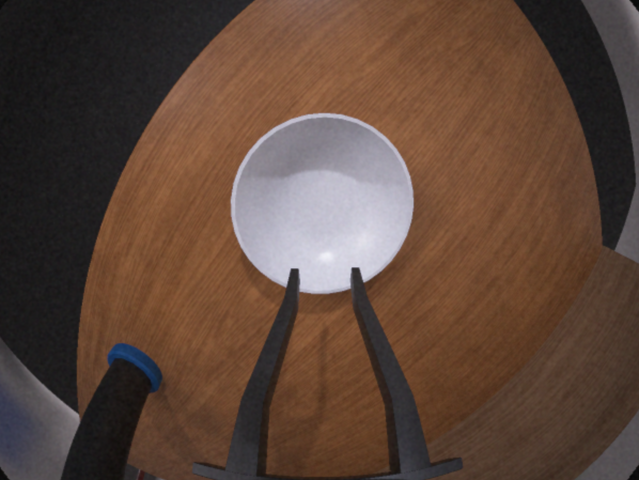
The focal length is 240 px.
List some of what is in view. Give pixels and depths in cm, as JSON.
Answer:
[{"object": "bowl", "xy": [322, 202], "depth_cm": 21.1}]

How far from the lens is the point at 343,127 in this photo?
0.17 metres

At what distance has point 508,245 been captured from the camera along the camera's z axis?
26.2cm

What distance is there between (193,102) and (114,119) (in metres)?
1.26

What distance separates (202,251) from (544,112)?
0.47 metres

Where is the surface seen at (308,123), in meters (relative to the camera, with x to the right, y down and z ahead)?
(-0.008, -0.084, 0.163)

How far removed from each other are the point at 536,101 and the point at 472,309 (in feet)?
1.02

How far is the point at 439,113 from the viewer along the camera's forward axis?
0.20 meters

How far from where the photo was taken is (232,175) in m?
0.20

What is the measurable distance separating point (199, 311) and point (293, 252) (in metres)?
0.13

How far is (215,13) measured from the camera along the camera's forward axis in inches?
29.12

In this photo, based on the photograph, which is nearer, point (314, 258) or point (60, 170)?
point (314, 258)

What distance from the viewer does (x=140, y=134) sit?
0.89 m

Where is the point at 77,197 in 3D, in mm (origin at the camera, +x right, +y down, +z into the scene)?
(-1425, -249, 914)

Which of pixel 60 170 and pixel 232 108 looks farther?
pixel 60 170

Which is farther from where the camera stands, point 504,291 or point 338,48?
point 504,291

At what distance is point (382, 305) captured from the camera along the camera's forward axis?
0.26 m

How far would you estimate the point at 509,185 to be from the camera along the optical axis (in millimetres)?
234
